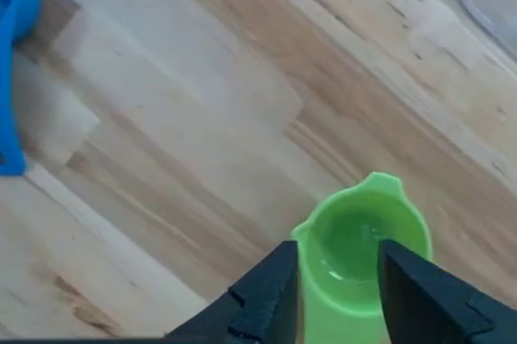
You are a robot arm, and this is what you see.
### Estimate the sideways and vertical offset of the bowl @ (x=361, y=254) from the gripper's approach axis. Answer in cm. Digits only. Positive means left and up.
[-2.2, -5.9]

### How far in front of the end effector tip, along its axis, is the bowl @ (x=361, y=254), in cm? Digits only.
10.3

